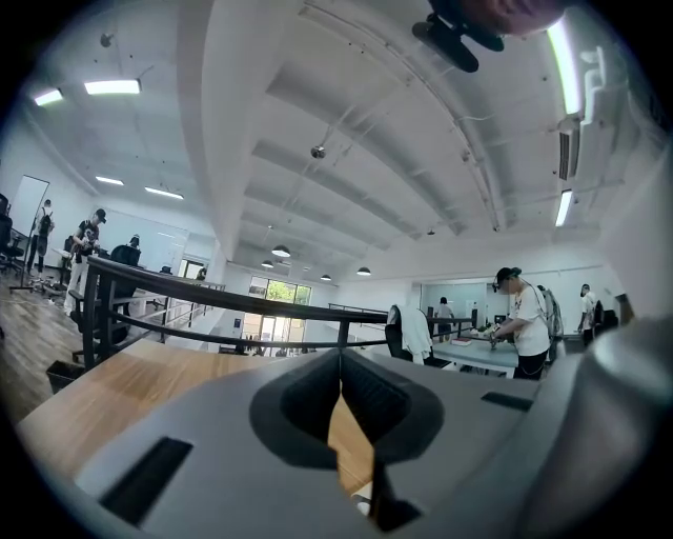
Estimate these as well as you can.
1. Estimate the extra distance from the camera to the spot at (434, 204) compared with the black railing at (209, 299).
2.31 meters
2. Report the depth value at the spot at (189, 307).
2.15 meters
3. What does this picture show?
A fisheye view past a gripper's dark jaws into a bright, white-walled workspace where several people stand near tables and chairs.
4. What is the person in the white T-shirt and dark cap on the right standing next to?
A table
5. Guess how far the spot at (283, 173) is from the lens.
2.95 meters
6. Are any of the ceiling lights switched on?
Yes, several are lit.
